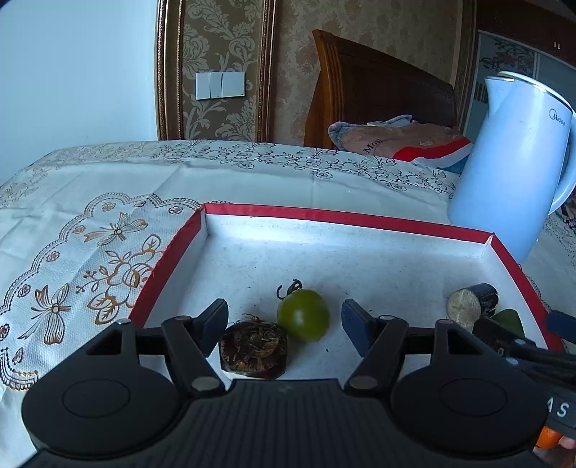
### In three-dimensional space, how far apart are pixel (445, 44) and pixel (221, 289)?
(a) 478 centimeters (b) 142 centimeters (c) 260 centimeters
c

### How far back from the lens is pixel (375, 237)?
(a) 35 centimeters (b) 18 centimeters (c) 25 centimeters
c

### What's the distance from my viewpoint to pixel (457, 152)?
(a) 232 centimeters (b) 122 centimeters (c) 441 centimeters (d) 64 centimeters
b

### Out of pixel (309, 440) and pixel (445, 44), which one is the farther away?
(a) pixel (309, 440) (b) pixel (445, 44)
b

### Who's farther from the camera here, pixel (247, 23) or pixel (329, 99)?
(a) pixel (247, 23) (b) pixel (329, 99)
b

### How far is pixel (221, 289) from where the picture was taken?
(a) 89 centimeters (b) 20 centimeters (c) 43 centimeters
b

